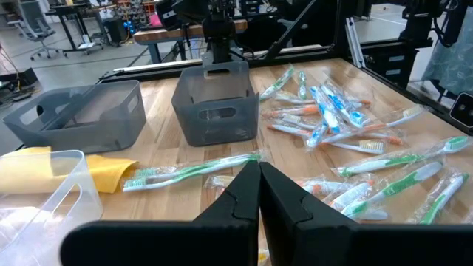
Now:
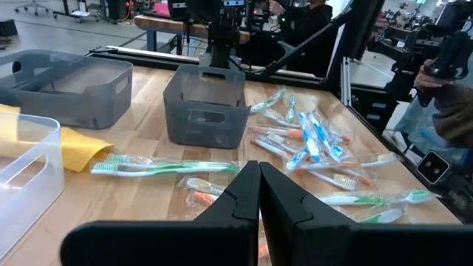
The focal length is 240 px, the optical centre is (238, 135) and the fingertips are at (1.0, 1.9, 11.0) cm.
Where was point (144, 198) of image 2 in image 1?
[175, 204]
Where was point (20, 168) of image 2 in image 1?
[58, 201]
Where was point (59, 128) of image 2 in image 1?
[84, 157]
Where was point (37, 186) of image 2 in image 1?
[78, 213]
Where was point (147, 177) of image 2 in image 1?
[174, 184]
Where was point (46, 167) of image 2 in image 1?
[82, 194]
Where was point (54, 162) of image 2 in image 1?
[88, 189]
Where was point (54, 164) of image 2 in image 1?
[88, 190]
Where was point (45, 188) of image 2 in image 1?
[86, 213]
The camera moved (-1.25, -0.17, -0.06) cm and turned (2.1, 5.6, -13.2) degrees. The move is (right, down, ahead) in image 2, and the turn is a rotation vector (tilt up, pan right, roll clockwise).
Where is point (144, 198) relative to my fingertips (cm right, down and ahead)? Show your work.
Same point in image 1: (175, 204)
Lens distortion: small
Without the rotation = (175, 204) rotated by (-2.1, -5.6, 13.2) degrees = (133, 196)
Disparity in x = 133 - 144 = -11 px
Pixels from centre = 133 - 238 = -105 px
Depth = (focal length * move right - pixels from centre * move ahead) / disparity = (240 * (-1.25) - (-105) * (-0.06)) / (-11) = (-300 - 6.3) / (-11) = -306.3 / (-11) = 27.8 cm
Right of the camera = (x - centre x) * depth / focal length = (144 - 238) * 27.8 / 240 = -10.9 cm
Down from the camera = (y - centre y) * depth / focal length = (198 - 135) * 27.8 / 240 = 7.3 cm
From the fingertips = (right, down, depth) - fingertips = (-10.9, 7.3, 27.8) - (1.0, 1.9, 11.0) = (-11.9, 5.4, 16.8) cm
Between the fingers? no
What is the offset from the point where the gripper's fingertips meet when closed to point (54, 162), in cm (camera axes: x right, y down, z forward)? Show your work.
Same point in image 1: (88, 189)
Lens distortion: small
Without the rotation = (88, 189) rotated by (-2.1, -5.6, 13.2) degrees = (42, 161)
Disparity in x = 42 - 54 = -12 px
Pixels from centre = 42 - 238 = -196 px
Depth = (focal length * move right - pixels from centre * move ahead) / disparity = (240 * (-1.25) - (-196) * (-0.06)) / (-12) = (-300 - 11.76) / (-12) = -311.76 / (-12) = 26.0 cm
Right of the camera: about -20.2 cm
Down from the camera: about 3.1 cm
From the fingertips = (right, down, depth) - fingertips = (-20.2, 3.1, 26.0) - (1.0, 1.9, 11.0) = (-21.2, 1.2, 15.0) cm
Between the fingers? no
